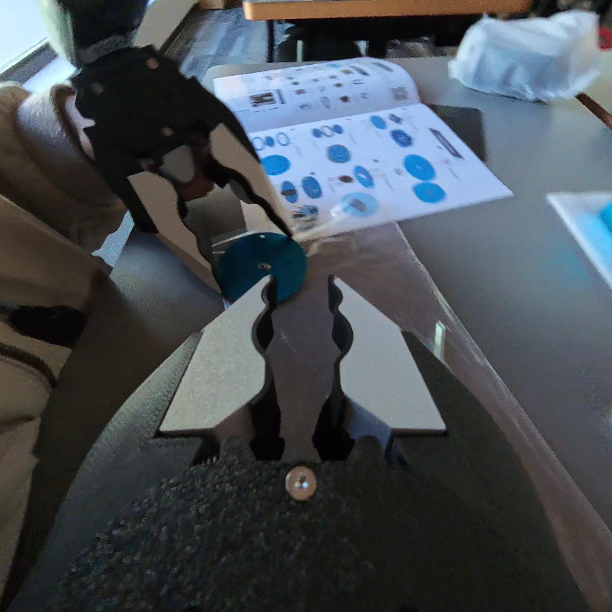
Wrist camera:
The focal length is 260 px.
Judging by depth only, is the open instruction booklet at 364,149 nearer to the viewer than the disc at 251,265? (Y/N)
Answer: N
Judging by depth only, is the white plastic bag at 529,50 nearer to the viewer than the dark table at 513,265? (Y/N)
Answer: N
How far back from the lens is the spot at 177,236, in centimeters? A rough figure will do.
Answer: 19 cm, roughly.
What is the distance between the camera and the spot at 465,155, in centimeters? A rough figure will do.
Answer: Roughly 31 cm.
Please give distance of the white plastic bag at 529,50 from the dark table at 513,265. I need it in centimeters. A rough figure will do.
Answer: Just about 35 cm.
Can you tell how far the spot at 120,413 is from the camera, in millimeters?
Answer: It's 66 mm away.
